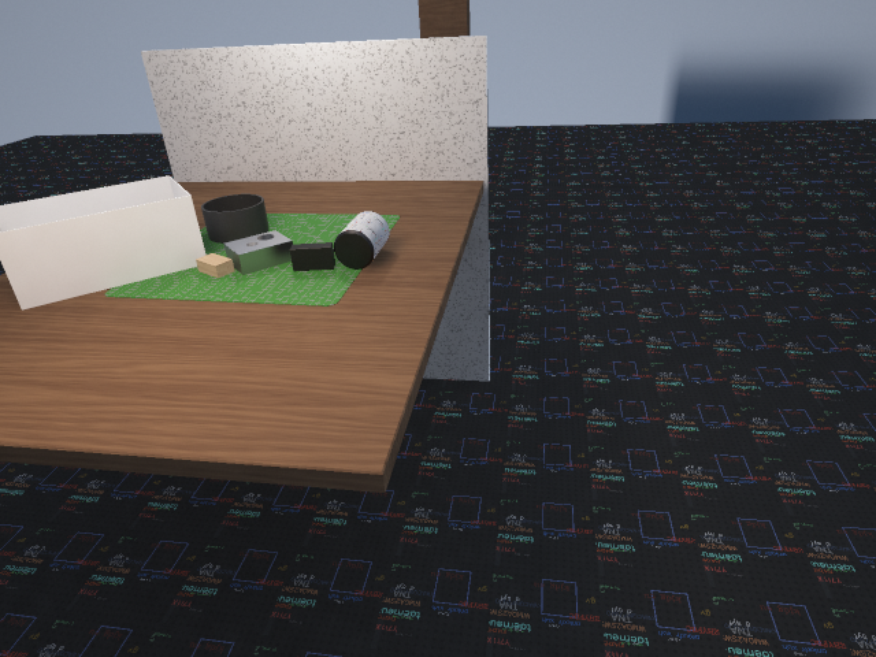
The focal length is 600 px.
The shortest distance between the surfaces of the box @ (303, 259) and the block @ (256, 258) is 28 millimetres.
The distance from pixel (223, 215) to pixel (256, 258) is 181 millimetres.
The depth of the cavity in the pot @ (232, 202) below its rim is 59 millimetres.
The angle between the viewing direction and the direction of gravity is 61°.
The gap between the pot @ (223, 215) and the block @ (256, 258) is 87 millimetres.
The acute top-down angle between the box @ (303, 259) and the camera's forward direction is 90°.
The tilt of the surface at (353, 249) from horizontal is 90°.
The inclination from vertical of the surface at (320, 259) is 0°.
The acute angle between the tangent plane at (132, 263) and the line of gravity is 0°.
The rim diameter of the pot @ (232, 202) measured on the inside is 117 millimetres.
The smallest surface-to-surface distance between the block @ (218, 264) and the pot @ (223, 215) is 111 millimetres.
